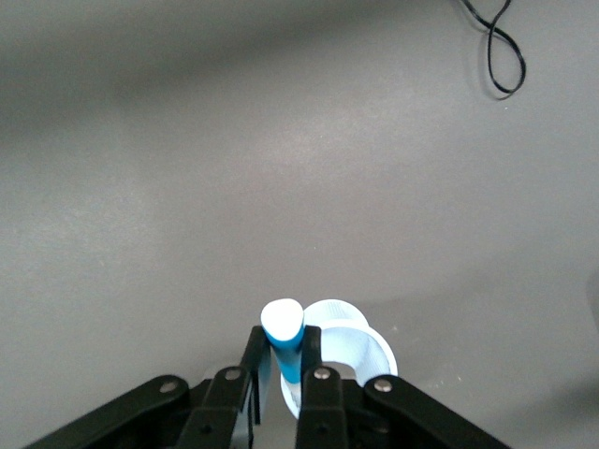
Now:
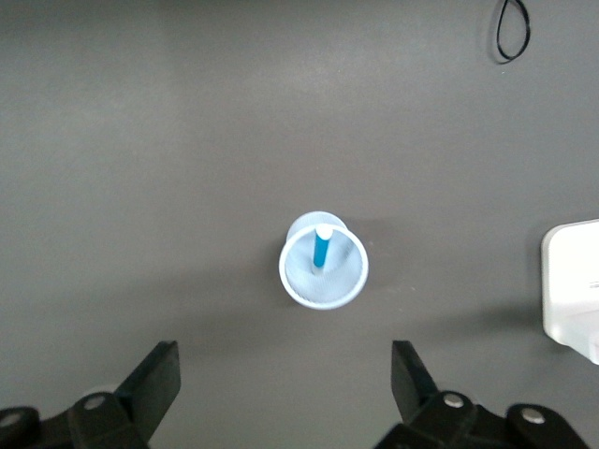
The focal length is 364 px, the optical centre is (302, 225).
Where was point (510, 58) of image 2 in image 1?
[510, 92]
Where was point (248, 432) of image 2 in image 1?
out of view
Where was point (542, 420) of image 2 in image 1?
on the gripper
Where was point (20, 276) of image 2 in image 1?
out of view
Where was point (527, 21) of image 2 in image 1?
[518, 52]
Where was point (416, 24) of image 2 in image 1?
[398, 75]
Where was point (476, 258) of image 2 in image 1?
[530, 326]
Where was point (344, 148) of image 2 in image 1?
[342, 220]
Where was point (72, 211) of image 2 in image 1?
[33, 343]
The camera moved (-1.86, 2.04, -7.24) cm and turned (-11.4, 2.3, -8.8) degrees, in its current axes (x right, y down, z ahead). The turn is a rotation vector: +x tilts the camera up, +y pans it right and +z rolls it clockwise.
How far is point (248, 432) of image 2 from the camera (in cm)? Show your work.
In image 1: out of view, so can't triangulate
Depth by eye ≈ 51.4 cm
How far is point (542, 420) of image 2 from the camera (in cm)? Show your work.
In image 1: it moves with the camera, so can't triangulate
Depth by eye ≈ 9.2 cm
